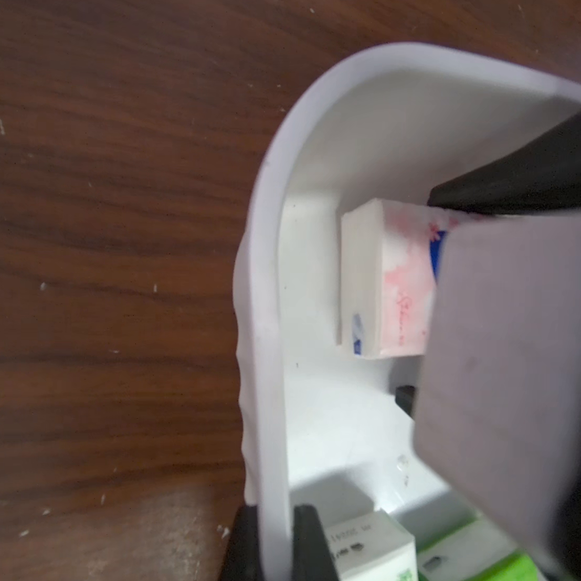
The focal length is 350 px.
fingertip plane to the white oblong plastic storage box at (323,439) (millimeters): 42
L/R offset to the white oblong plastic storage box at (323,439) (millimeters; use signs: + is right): +13
